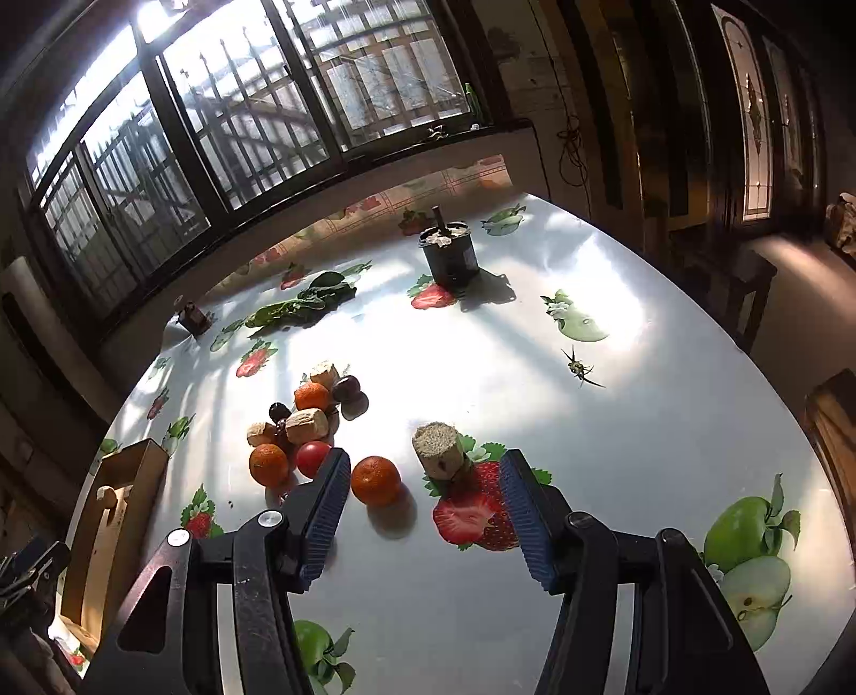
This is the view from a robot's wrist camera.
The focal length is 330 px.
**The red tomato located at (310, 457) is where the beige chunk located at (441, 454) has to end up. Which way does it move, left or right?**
left

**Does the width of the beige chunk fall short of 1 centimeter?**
Nope

